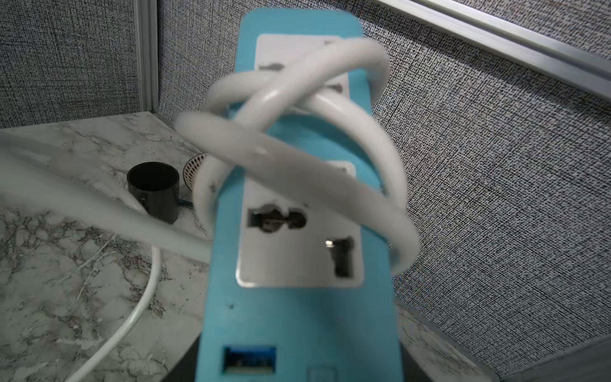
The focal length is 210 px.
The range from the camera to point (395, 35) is 36.3 cm.
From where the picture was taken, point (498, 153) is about 32.7 cm away.
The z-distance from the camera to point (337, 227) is 6.6 cm.
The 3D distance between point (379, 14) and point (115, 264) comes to 60.1 cm.
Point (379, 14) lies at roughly 36.9 cm from the camera.
